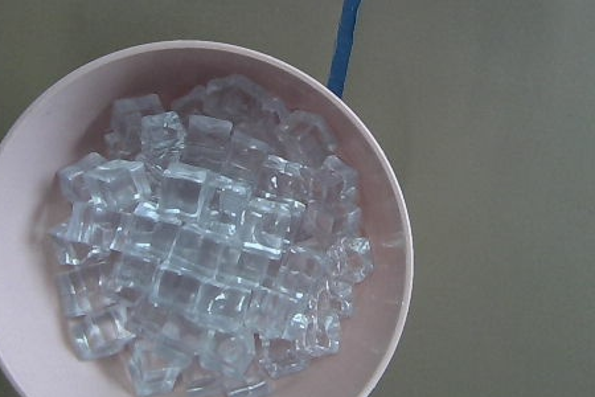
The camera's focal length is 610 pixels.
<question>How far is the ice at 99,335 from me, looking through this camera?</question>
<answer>32.7 centimeters</answer>
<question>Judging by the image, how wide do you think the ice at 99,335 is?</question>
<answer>2.8 centimeters</answer>
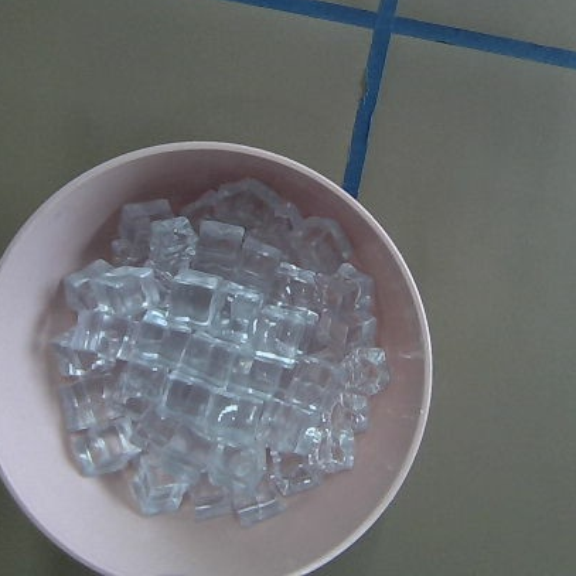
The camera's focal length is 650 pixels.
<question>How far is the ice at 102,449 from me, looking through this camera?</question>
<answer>33.5 centimeters</answer>
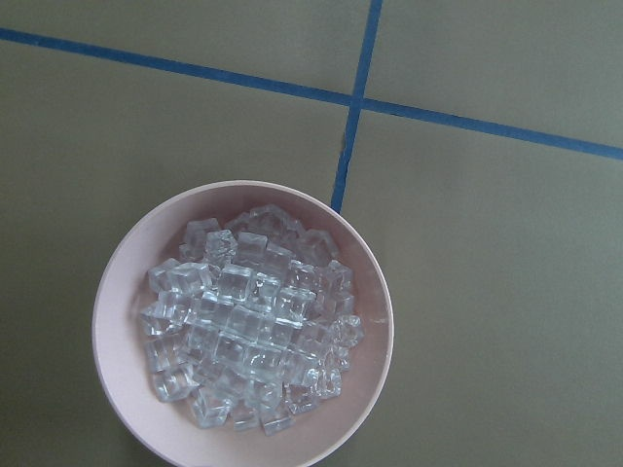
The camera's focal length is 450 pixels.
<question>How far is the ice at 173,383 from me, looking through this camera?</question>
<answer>34.8 centimeters</answer>
